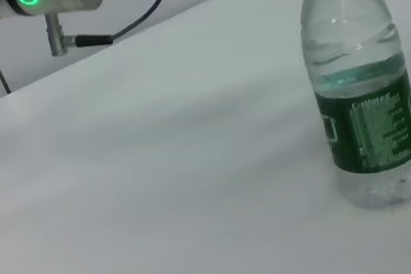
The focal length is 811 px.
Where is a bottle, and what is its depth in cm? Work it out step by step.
Position in the image: (364, 85)
Opposite edges: (309, 76), (403, 53)
Size in pixels = sqrt((403 - 309)^2 + (76 - 53)^2) = 97 px
True size: about 5.9 cm
Distance from the camera = focal length * true size / size in pixels = 811 * 5.9 / 97 = 49.3 cm
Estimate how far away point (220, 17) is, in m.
0.93
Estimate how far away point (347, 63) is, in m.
0.49
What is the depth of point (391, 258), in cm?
47.8
